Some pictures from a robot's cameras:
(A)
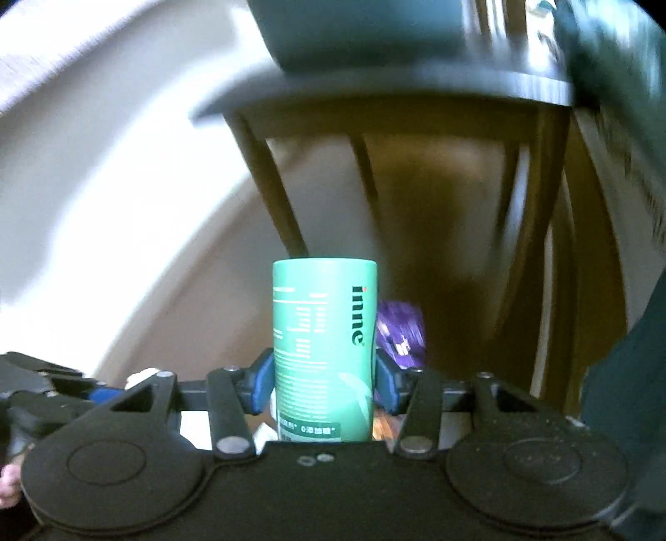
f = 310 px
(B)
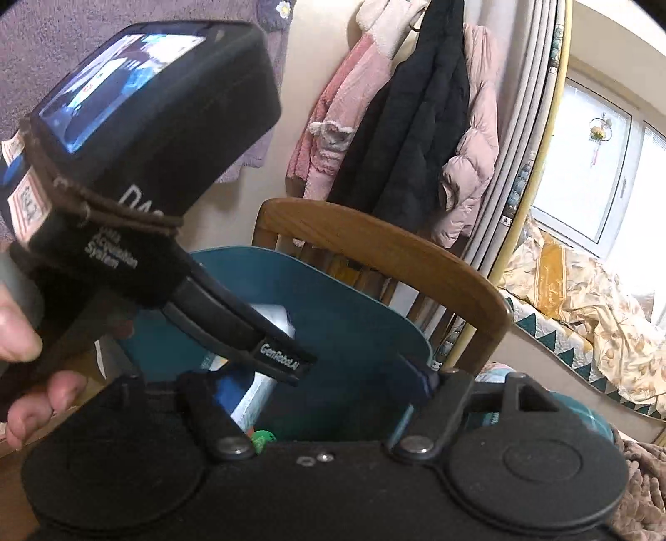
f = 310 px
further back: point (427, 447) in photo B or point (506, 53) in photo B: point (506, 53) in photo B
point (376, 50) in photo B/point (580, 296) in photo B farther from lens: point (580, 296) in photo B
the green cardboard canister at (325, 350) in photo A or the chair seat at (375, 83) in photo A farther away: the chair seat
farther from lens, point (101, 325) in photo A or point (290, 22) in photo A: point (101, 325) in photo A
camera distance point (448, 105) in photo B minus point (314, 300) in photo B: 454 mm
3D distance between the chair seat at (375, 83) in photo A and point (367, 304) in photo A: 191 mm
